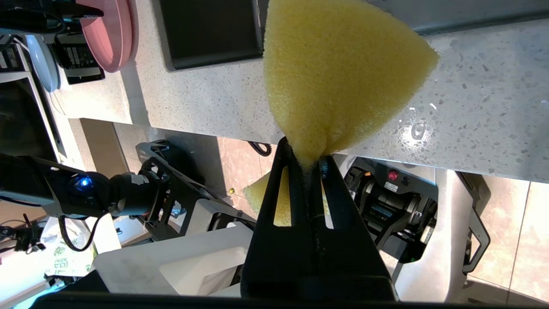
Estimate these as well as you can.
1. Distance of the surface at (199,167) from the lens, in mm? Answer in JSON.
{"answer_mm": 2203}
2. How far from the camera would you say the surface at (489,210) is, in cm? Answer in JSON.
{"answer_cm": 94}
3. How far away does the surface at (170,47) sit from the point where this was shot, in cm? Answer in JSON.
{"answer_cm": 45}
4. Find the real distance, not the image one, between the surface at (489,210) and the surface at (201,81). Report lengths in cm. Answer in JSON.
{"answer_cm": 105}
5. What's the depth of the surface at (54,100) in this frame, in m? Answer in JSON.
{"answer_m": 1.05}
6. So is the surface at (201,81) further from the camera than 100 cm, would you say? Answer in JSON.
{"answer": false}
